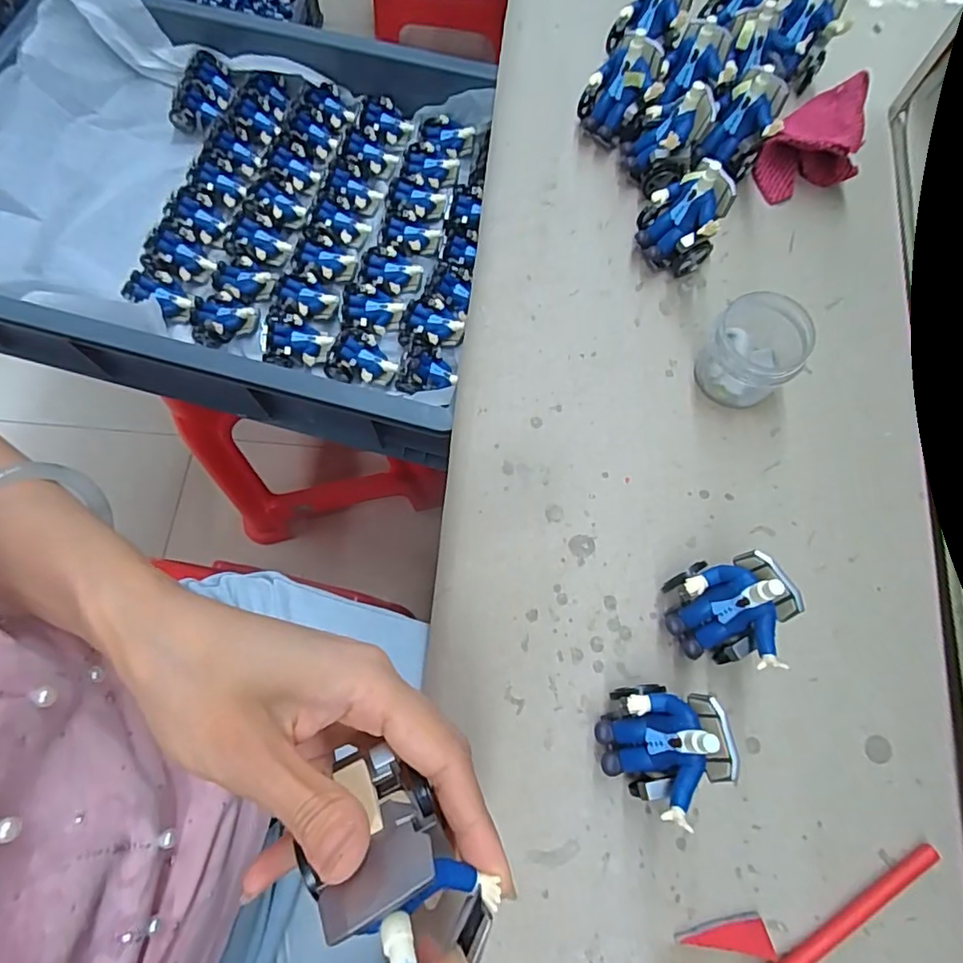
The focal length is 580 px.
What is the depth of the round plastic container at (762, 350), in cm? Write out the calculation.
Endpoints: (697, 350), (813, 350)
True size ≈ 6.8 cm
Apparent size = 813 - 697 = 116 px
Depth = focal length × true size / apparent size = 580 × 6.8 / 116 = 34.0 cm
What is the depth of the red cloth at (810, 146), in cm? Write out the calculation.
Endpoints: (866, 71), (769, 205)
True size ≈ 11.3 cm
Apparent size = √((866 - 769)² + (205 - 71)²) = 165 px
Depth = focal length × true size / apparent size = 580 × 11.3 / 165 = 39.7 cm
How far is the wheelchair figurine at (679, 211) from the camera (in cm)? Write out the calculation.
Endpoints: (708, 159), (658, 270)
True size ≈ 7.6 cm
Apparent size = √((708 - 658)² + (270 - 159)²) = 122 px
Depth = focal length × true size / apparent size = 580 × 7.6 / 122 = 36.1 cm
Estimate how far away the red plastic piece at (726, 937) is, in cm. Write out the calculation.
Endpoints: (677, 934), (777, 955)
True size ≈ 4.6 cm
Apparent size = √((777 - 677)² + (955 - 934)²) = 102 px
Depth = focal length × true size / apparent size = 580 × 4.6 / 102 = 26.2 cm
